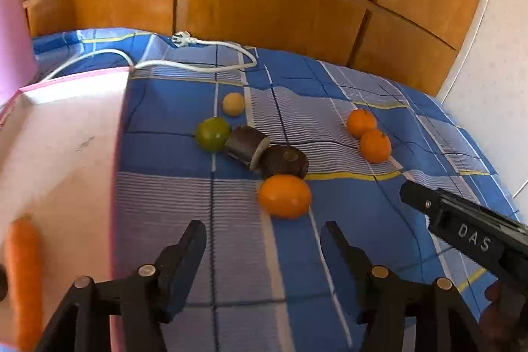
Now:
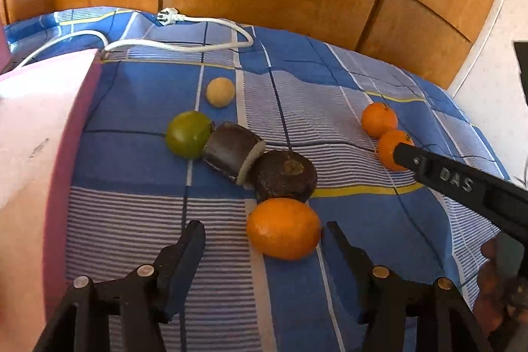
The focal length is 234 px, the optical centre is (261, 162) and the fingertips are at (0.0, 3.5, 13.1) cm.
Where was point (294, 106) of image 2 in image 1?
[292, 114]
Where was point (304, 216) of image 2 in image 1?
[299, 187]
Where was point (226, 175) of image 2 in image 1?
[243, 162]
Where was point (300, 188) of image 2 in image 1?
[296, 170]
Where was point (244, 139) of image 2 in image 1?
[255, 137]
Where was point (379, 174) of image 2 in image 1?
[361, 165]
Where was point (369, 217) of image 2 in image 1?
[352, 195]
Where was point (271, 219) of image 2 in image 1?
[275, 189]
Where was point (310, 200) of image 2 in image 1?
[305, 180]
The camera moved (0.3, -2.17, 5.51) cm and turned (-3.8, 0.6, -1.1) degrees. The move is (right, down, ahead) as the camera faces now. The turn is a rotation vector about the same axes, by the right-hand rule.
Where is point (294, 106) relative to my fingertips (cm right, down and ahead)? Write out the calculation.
Match in image 1: (292, 114)
Lens distortion: small
With the camera's turn undone = (292, 114) rotated by (3.8, -0.6, 1.1) degrees = (291, 98)
Shift in y = 98 − 106 = -8 px, too small to triangulate
Depth by eye ≈ 22.3 cm
Right of the camera ≈ 3.3 cm
Down from the camera ≈ -5.5 cm
Offset = (right, down, depth) − fingertips = (3.3, -5.5, 22.3) − (0.0, 3.5, 13.1) = (3.3, -9.0, 9.2) cm
Is that point where the fingertips would close? no
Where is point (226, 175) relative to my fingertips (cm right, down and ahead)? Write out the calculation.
Match in image 1: (243, 162)
Lens distortion: small
With the camera's turn undone = (243, 162) rotated by (3.8, -0.6, 1.1) degrees = (241, 146)
Shift in y = 146 − 175 = -29 px
Pixels from centre = 146 − 162 = -16 px
Depth = (focal length × move down − pixels from centre × move ahead) ÷ shift = (234 × (-2.17) − (-16) × 5.51) ÷ (-29) = (-507.78 − (-88.16)) ÷ (-29) = -419.62 ÷ (-29) = 14.5 cm
Right of the camera = (x − centre x) × depth ÷ focal length = (226 − 261) × 14.5 ÷ 234 = -2.2 cm
Down from the camera = (y − centre y) × depth ÷ focal length = (175 − 162) × 14.5 ÷ 234 = 0.8 cm
Offset = (right, down, depth) − fingertips = (-2.2, 0.8, 14.5) − (0.0, 3.5, 13.1) = (-2.2, -2.7, 1.4) cm
Is that point where the fingertips would close? no
